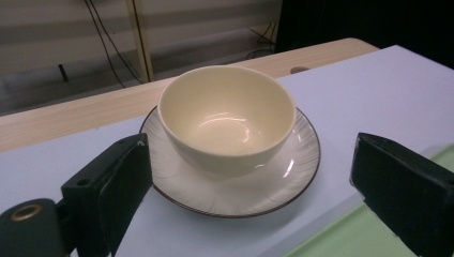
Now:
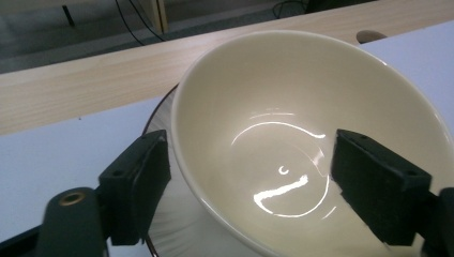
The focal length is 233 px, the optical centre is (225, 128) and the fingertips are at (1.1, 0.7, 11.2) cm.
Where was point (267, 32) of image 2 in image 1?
[209, 65]
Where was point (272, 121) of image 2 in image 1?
[218, 116]
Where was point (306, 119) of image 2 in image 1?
[239, 114]
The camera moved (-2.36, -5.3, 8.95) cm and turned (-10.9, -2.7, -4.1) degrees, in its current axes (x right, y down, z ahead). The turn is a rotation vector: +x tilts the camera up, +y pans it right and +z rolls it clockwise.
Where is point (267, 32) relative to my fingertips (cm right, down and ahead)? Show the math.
In image 1: (209, 65)
Lens distortion: small
With the camera's turn undone = (209, 65) rotated by (10.9, 2.7, 4.1) degrees = (226, 14)
Disparity in x = 226 - 267 = -41 px
Pixels from centre = 226 - 225 = 1 px
Depth = (focal length × move right - pixels from centre × move ahead) / disparity = (233 × (-2.36) - 1 × 8.95) / (-41) = (-549.88 - 8.95) / (-41) = -558.83 / (-41) = 13.6 cm
Right of the camera = (x - centre x) × depth / focal length = (267 - 225) × 13.6 / 233 = 2.5 cm
Down from the camera = (y - centre y) × depth / focal length = (32 - 128) × 13.6 / 233 = -5.6 cm
Offset = (right, down, depth) - fingertips = (2.5, -5.6, 13.6) - (1.1, 0.7, 11.2) = (1.4, -6.3, 2.4) cm
Between the fingers? no
